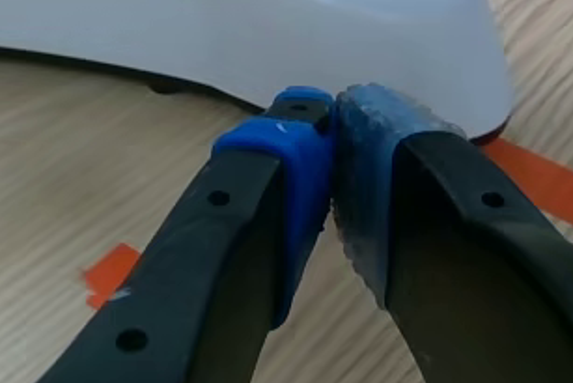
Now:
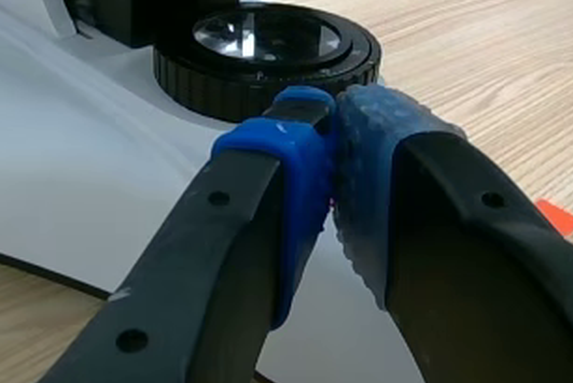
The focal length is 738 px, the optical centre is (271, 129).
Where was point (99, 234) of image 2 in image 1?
[101, 9]
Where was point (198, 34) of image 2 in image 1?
out of view
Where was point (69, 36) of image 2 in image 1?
out of view
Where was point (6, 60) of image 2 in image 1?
out of view
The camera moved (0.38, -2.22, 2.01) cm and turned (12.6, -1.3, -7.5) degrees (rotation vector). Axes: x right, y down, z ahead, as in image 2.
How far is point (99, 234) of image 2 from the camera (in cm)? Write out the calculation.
Same point in image 1: (101, 9)
Lens distortion: small
Without the rotation = (101, 9) rotated by (-12.6, 1.3, 7.5) degrees = (127, 152)
Disparity in y = 152 - 234 = -82 px
Pixels from centre = 152 - 129 = 23 px
Depth = (focal length * move down - pixels from centre * move ahead) / disparity = (738 * (-2.22) - 23 * 2.01) / (-82) = (-1638.36 - 46.23) / (-82) = -1684.59 / (-82) = 20.5 cm
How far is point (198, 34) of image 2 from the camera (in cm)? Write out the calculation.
Same point in image 1: out of view, so can't triangulate
Estimated depth ≈ 20.6 cm
